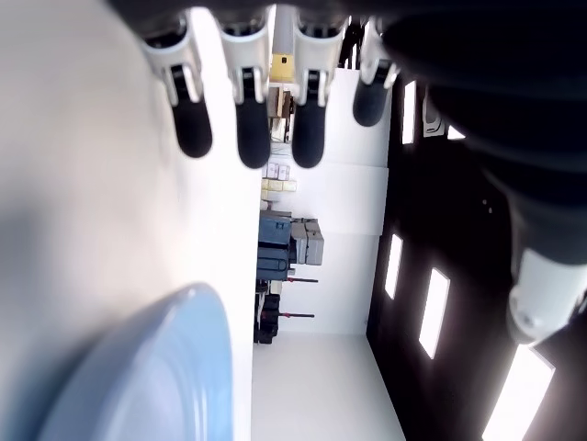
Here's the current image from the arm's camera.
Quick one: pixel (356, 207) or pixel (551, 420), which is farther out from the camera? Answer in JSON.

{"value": "pixel (356, 207)"}

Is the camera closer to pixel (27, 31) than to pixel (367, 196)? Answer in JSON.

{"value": true}

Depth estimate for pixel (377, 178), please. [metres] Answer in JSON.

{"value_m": 4.29}

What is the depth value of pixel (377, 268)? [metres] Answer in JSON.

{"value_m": 4.74}

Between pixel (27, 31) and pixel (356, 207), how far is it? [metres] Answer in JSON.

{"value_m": 4.45}

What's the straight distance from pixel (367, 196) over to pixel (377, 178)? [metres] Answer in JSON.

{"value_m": 0.23}

